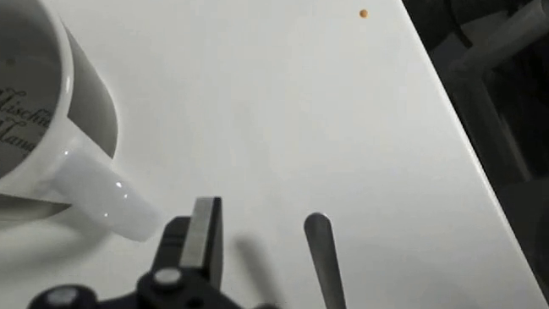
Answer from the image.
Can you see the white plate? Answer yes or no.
no
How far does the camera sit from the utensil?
285 mm
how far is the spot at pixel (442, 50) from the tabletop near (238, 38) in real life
767 mm
